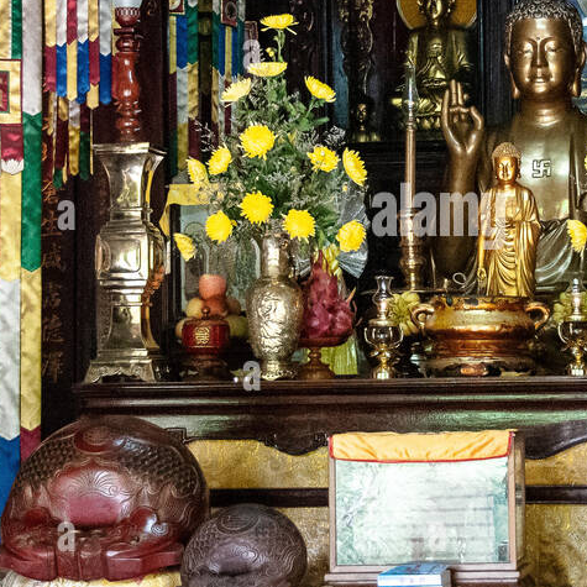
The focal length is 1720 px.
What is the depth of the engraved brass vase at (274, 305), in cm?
444.9
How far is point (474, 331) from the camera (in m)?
4.367
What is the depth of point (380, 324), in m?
4.531
